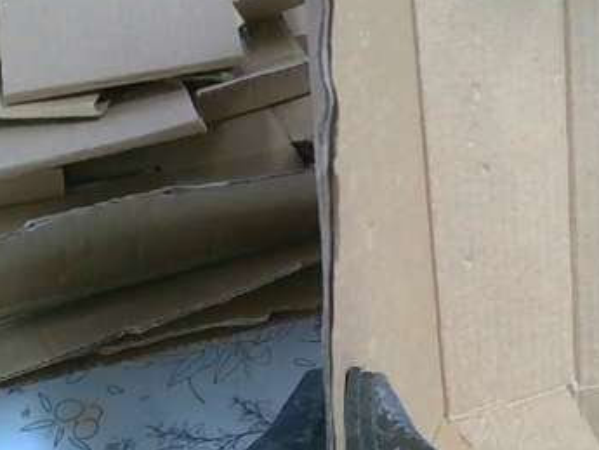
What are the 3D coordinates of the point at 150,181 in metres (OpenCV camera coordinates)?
(-0.061, -0.017, 0.319)

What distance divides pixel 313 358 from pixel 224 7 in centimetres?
13.8

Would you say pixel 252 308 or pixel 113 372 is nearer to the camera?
pixel 252 308

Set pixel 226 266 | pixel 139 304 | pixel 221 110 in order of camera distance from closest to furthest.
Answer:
pixel 139 304 < pixel 226 266 < pixel 221 110

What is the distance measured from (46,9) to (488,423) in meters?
0.22

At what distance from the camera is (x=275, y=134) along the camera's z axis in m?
0.35

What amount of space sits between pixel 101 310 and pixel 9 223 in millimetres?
64

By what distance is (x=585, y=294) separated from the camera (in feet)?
0.78

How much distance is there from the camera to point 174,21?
0.950ft

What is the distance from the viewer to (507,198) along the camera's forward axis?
0.767 feet

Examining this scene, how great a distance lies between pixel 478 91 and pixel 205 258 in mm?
115

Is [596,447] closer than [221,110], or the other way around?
[596,447]

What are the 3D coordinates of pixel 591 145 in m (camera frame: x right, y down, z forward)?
(0.092, -0.025, 0.232)

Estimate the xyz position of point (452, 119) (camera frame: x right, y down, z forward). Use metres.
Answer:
(0.047, -0.032, 0.227)

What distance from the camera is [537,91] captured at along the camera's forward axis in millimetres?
228

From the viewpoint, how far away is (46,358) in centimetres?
22.1

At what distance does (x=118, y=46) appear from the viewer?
0.936 feet

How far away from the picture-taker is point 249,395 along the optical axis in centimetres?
28.2

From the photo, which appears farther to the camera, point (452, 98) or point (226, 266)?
point (226, 266)

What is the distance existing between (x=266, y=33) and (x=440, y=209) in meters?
0.13

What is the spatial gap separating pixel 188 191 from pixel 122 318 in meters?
0.05

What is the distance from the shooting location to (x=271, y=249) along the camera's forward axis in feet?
0.93

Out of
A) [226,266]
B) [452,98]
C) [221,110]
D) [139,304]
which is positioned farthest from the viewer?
[221,110]
